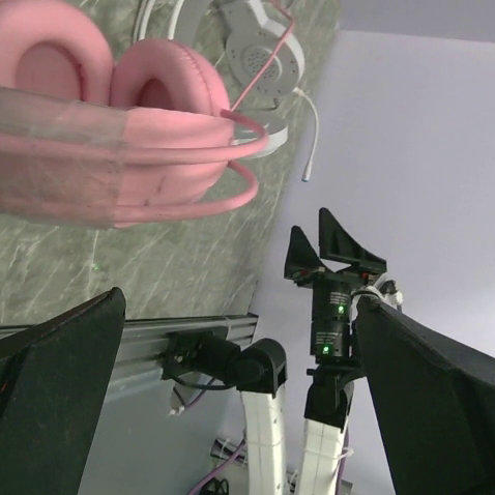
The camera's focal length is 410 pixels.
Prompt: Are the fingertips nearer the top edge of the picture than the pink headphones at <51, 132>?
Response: No.

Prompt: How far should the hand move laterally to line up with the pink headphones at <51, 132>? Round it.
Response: Estimate: 6 centimetres left.

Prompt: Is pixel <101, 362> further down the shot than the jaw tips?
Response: Yes.

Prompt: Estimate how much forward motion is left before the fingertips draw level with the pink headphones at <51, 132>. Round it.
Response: About 3 centimetres.

